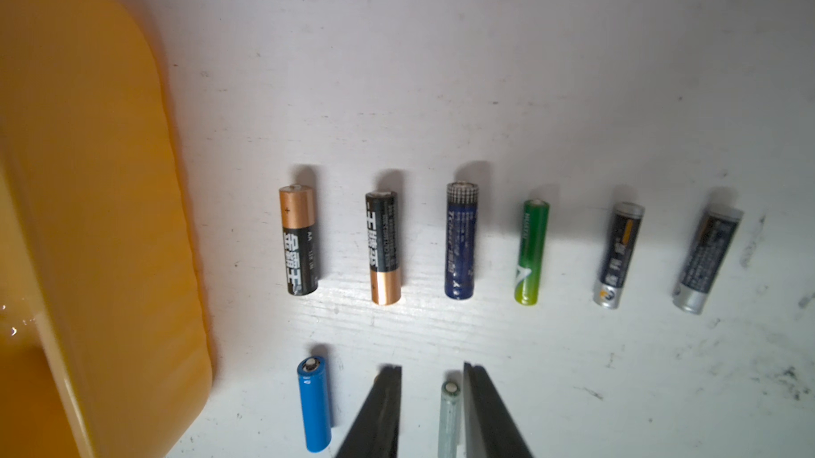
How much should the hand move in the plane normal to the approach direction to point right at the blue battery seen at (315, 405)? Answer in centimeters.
To line the gripper up with the blue battery seen at (315, 405) in its own frame, it should move 6.0 cm left and 6.8 cm down.
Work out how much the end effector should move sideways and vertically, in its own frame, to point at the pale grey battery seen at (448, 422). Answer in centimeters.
The alignment correction needed for the pale grey battery seen at (448, 422) in the gripper's own frame is 1.0 cm right and 7.4 cm down.
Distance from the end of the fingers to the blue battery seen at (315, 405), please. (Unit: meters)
The fingertips are 0.097 m from the blue battery seen at (315, 405).
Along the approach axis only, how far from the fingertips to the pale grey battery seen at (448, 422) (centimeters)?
3.1 cm in the pointing direction.
